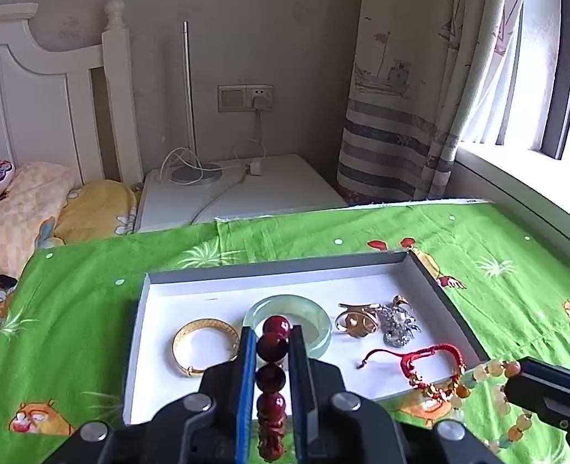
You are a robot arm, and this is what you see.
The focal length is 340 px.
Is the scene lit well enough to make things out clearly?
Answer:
Yes, bright and fairly clear
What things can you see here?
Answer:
Bracelets, bangles, tray, green bedding, pillow, curtain, bedside table, wall socket
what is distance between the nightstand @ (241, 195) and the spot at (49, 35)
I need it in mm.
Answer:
~797mm
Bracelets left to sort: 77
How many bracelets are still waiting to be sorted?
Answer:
77 bracelets
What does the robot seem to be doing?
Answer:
It seems to be handling bracelets and other jewelry at a white tray.
